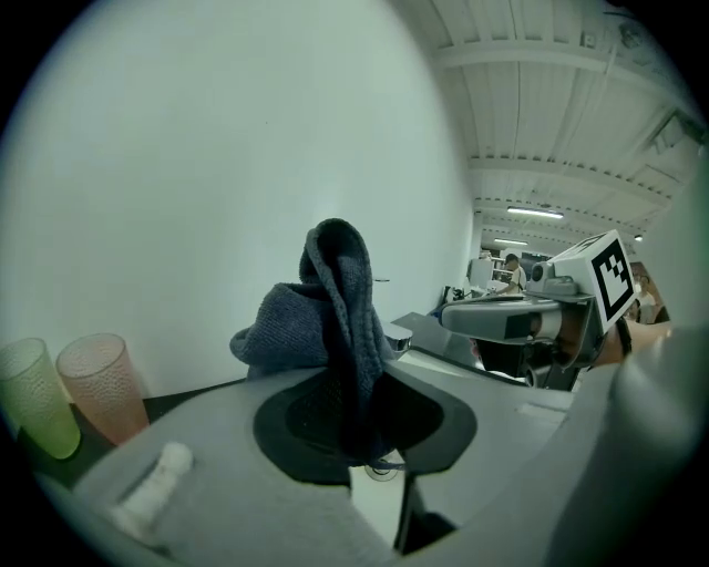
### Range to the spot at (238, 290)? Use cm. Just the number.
20.2

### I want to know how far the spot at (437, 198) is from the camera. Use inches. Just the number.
32.3

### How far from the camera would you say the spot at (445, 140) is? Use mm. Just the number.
884

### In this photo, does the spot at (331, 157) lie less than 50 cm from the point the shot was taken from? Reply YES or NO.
YES

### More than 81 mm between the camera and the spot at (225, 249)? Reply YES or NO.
YES

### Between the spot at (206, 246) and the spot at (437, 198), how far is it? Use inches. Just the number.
39.4

